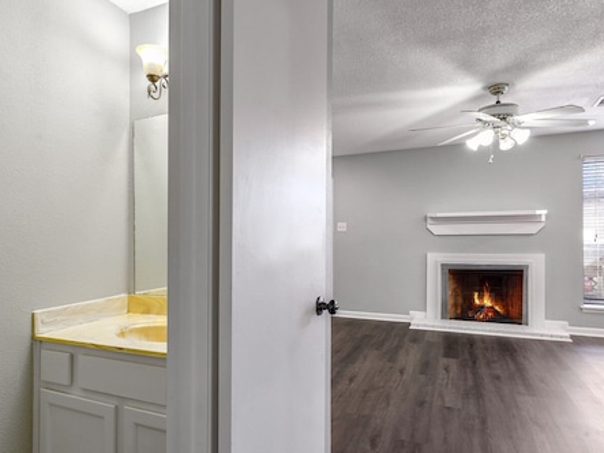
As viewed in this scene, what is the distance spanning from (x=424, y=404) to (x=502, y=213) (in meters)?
3.21

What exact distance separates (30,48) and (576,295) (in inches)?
231

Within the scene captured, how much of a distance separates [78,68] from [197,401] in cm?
174

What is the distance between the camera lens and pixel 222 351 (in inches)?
37.2

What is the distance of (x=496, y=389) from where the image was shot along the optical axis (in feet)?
10.9

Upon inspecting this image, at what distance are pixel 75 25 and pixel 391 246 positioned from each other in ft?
15.9

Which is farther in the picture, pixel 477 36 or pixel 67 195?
pixel 477 36

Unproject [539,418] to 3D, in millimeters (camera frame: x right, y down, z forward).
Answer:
(1533, 1254, 2785)

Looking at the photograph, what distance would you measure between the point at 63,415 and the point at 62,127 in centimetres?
128

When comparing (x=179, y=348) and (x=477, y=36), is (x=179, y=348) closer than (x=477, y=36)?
Yes

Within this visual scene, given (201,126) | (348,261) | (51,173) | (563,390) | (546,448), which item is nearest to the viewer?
(201,126)

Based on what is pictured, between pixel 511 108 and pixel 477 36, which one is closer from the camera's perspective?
pixel 477 36

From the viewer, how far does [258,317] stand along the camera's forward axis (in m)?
1.06

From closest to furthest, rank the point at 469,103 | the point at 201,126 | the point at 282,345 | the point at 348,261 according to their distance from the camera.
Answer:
the point at 201,126
the point at 282,345
the point at 469,103
the point at 348,261

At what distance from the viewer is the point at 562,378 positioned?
362cm

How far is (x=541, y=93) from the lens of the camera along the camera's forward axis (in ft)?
12.4

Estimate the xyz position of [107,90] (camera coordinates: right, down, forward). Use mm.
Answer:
(-1020, -706, 2085)

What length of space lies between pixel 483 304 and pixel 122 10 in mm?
5263

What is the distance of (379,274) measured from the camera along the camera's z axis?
19.7 feet

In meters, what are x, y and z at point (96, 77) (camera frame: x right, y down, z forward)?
(-1.04, -0.75, 2.02)

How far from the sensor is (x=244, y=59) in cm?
102

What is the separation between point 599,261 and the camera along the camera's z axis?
17.0 feet

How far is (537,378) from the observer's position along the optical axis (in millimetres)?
3604
